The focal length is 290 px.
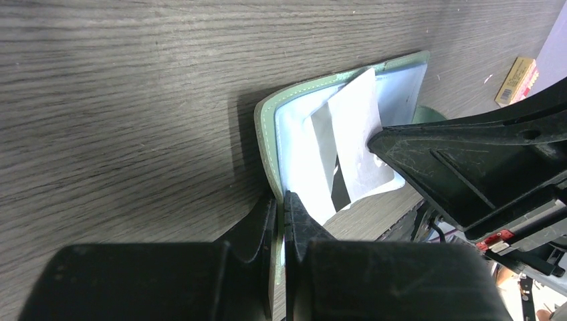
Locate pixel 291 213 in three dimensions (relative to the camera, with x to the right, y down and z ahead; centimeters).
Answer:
(0.3, 2.0, 10.8)

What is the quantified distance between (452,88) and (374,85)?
0.532 feet

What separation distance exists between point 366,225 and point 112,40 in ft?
0.833

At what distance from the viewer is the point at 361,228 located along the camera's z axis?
0.896ft

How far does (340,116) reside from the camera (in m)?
0.159

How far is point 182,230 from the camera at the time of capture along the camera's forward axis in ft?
0.402

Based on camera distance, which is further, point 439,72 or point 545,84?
point 545,84

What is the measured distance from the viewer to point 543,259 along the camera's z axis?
0.352m

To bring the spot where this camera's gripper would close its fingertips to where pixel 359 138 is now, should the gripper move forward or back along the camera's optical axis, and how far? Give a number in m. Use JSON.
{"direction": "forward", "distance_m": 0.028}

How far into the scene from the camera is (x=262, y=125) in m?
0.119

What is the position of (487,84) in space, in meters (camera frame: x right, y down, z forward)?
(0.259, -0.097, 0.363)

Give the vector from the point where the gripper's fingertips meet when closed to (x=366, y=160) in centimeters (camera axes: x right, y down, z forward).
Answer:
(5.8, -1.9, 4.2)

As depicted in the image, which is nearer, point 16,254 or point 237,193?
point 16,254

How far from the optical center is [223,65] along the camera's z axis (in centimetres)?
10.3

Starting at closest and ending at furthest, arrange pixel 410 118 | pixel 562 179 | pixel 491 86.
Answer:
pixel 562 179 → pixel 410 118 → pixel 491 86

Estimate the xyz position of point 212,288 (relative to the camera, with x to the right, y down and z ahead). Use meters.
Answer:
(-0.009, 0.016, 0.037)

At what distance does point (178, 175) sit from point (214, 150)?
0.68 inches

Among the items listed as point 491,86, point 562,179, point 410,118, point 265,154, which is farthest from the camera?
point 491,86

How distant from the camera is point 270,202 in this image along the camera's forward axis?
12.6 cm

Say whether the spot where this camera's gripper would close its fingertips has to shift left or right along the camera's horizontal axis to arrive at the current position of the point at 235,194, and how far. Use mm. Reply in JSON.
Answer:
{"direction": "left", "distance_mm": 19}

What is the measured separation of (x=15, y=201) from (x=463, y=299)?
10.3cm

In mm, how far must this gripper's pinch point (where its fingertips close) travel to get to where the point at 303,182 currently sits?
17

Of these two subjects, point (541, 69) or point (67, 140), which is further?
point (541, 69)

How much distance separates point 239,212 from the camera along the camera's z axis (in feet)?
0.468

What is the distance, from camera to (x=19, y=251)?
83mm

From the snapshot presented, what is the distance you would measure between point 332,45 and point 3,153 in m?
0.126

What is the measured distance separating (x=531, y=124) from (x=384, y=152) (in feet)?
0.249
